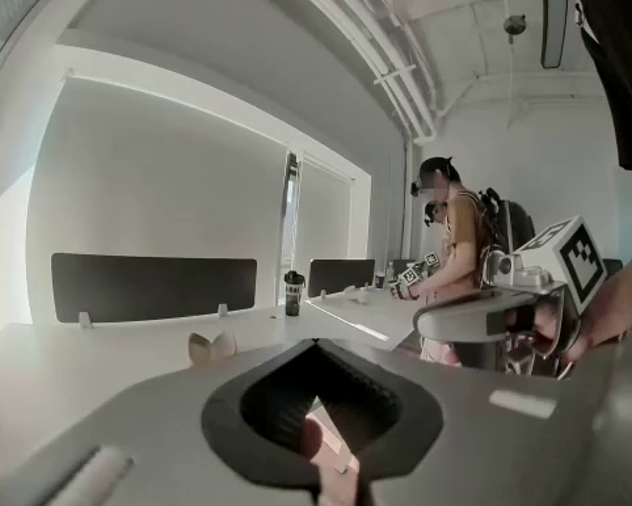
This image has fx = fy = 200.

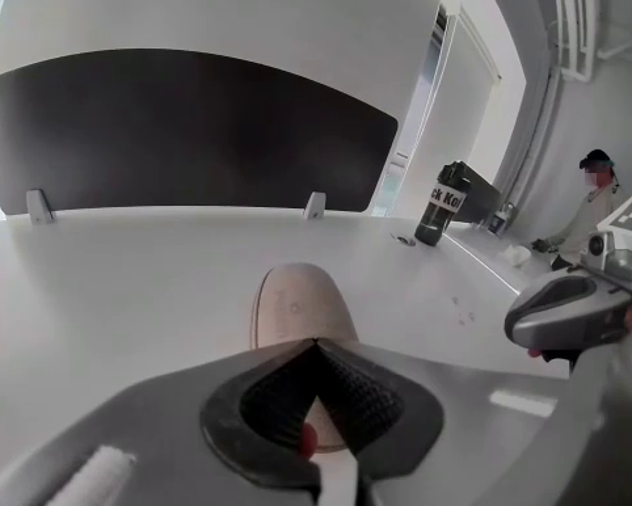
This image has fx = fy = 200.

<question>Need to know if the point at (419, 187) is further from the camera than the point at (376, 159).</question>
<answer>yes</answer>
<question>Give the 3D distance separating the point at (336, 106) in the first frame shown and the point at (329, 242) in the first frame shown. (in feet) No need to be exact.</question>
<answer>approx. 4 ft</answer>
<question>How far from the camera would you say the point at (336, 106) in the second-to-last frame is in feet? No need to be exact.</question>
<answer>approx. 4 ft</answer>
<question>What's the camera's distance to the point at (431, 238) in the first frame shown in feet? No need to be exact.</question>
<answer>approx. 8 ft</answer>
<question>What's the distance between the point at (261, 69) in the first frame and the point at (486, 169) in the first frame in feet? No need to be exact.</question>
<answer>approx. 9 ft</answer>
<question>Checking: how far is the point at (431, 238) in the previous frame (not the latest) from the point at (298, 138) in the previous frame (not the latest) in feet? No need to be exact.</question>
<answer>approx. 7 ft</answer>
